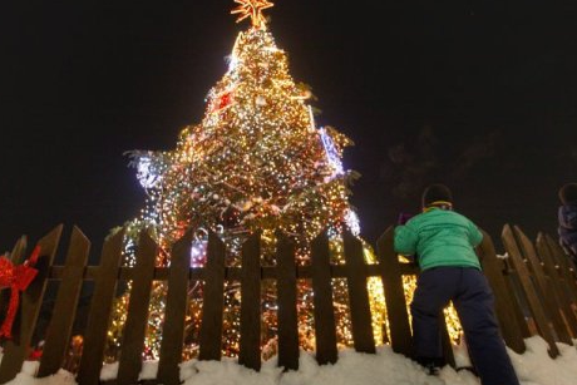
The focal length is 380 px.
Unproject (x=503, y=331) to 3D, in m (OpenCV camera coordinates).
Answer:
(1.89, 1.22, 3.35)

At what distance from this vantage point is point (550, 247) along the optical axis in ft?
15.2

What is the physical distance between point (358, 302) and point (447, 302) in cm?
75

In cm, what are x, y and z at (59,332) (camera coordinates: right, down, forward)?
(-177, 108, 303)

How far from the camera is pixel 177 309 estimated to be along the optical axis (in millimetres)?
3160

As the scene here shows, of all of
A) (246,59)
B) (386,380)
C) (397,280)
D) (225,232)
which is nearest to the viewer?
(386,380)

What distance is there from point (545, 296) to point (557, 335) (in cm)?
39

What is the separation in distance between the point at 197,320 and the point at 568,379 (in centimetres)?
532

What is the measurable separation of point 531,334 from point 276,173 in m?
5.12

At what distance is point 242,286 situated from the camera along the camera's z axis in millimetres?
3283

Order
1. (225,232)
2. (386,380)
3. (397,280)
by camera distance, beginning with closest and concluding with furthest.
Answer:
(386,380) < (397,280) < (225,232)

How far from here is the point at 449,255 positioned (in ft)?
9.45

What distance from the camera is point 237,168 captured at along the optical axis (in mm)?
7643

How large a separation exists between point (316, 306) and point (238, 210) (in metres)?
4.53

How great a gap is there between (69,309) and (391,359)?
2597mm

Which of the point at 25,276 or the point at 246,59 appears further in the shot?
the point at 246,59

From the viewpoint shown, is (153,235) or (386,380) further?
(153,235)

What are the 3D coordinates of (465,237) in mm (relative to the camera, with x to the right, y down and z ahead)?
(1435, 363, 3068)

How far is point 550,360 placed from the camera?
123 inches

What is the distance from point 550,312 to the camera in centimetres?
402

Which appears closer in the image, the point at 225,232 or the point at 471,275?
the point at 471,275

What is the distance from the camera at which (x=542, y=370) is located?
297cm

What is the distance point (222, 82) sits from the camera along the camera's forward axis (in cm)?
937
